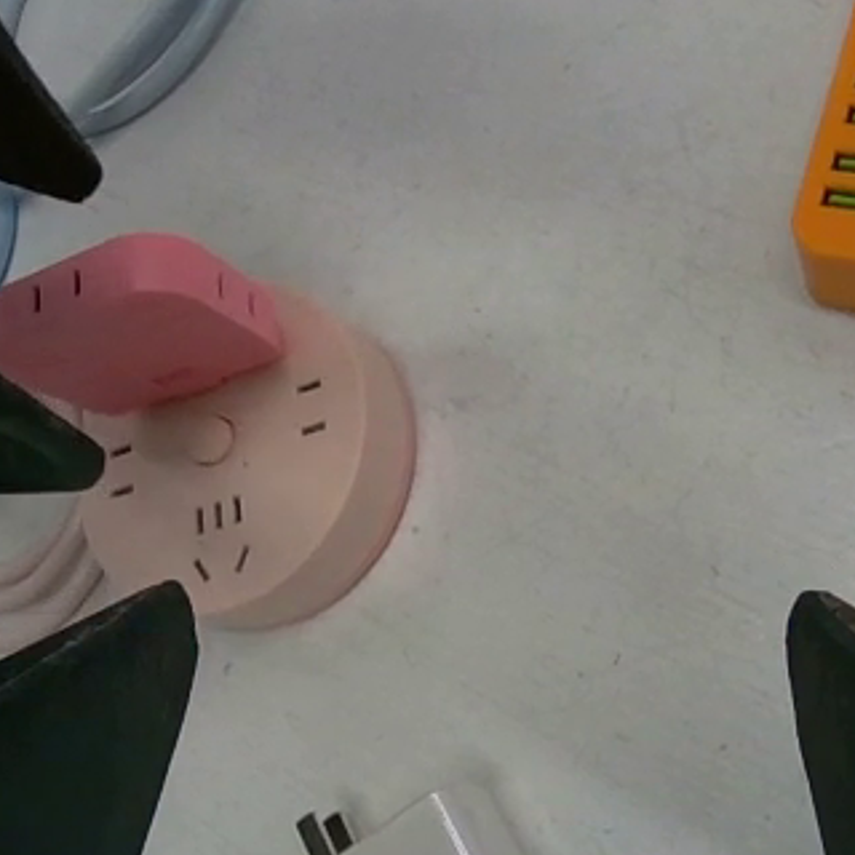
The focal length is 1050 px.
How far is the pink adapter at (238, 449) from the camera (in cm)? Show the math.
Physical size: about 11.1 cm
Endpoints: (124, 238), (324, 607)
Size in the image = sqrt((324 - 124)^2 + (607 - 238)^2) = 420 px
Distance from the camera = focal length * physical size / size in the image = 1050 * 11.1 / 420 = 27.8 cm
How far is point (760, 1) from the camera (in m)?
0.300
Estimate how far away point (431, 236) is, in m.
0.323
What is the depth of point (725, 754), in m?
0.254
